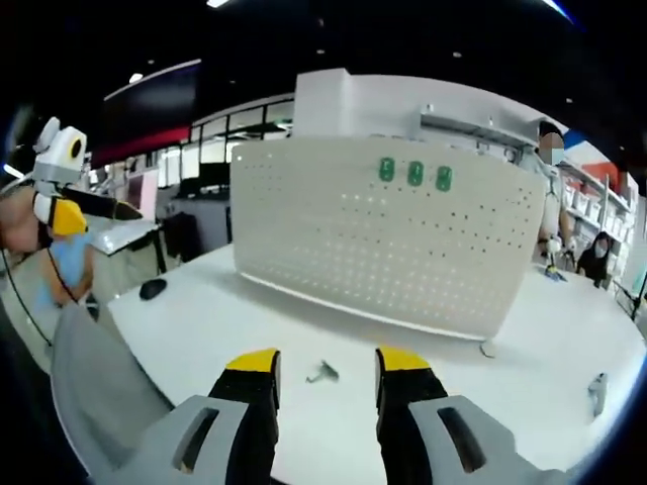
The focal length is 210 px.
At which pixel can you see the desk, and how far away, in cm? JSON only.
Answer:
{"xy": [253, 323], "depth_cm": 41.5}

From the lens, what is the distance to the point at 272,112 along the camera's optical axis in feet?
11.300

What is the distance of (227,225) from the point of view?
2.285 meters

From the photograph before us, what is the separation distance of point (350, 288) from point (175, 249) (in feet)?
8.967

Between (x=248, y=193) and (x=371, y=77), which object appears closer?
(x=248, y=193)

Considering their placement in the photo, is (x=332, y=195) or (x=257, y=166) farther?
(x=257, y=166)

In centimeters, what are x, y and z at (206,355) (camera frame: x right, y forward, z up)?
(-22.0, 31.3, -19.1)

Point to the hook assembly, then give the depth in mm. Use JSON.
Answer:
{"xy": [322, 373], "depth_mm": 313}

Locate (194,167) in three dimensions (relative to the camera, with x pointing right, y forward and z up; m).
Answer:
(-3.493, 4.560, 2.193)

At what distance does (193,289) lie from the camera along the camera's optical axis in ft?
1.646

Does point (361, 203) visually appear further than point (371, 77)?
No

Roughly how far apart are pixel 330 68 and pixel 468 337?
3.248 metres

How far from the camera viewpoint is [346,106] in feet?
7.863

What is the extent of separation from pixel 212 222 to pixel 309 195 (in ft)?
7.522

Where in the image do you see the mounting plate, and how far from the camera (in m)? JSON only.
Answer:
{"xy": [384, 237], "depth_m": 0.395}

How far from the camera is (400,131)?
236.7 centimetres

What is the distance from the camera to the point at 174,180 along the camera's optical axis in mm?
4627

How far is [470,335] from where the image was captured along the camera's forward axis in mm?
375

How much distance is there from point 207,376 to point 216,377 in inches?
0.65

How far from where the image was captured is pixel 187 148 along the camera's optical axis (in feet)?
14.671
